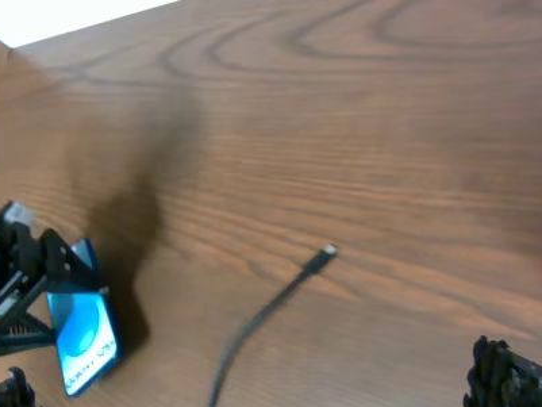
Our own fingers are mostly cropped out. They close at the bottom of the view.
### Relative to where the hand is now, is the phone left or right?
Left.

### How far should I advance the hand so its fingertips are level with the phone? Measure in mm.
~285 millimeters.

